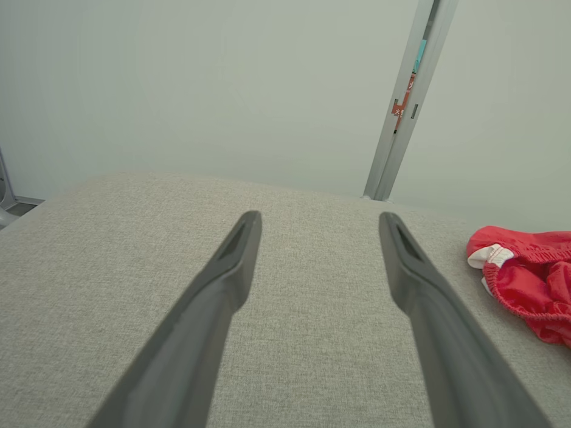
Please estimate how far the grey fabric worktop located at [73, 289] lies from the metal post located at [414, 100].
(a) 4811 millimetres
(b) 1356 millimetres
(c) 720 millimetres
(d) 2554 millimetres

(c) 720 millimetres

The metal post located at [414, 100] — depth?
(a) 673 millimetres
(b) 313 millimetres

(a) 673 millimetres

How much is the distance from the spot at [144, 100] to the spot at [186, 159]?
(a) 167 millimetres
(b) 79 millimetres

(a) 167 millimetres

What's nearer the camera in this picture, the spot at [267, 59] or the grey fabric worktop located at [73, 289]?
(a) the spot at [267, 59]
(b) the grey fabric worktop located at [73, 289]

(b) the grey fabric worktop located at [73, 289]

Estimate the camera's range to the spot at [431, 206].
(a) 1244 millimetres
(b) 805 millimetres

(b) 805 millimetres

What distance separates the spot at [144, 100] from the camera?
(a) 1315 millimetres
(b) 720 millimetres
(c) 215 millimetres
(d) 394 millimetres

(b) 720 millimetres

Depth comparison between the spot at [26, 155] and the spot at [101, 278]: which is farther?
(a) the spot at [26, 155]
(b) the spot at [101, 278]

(a) the spot at [26, 155]

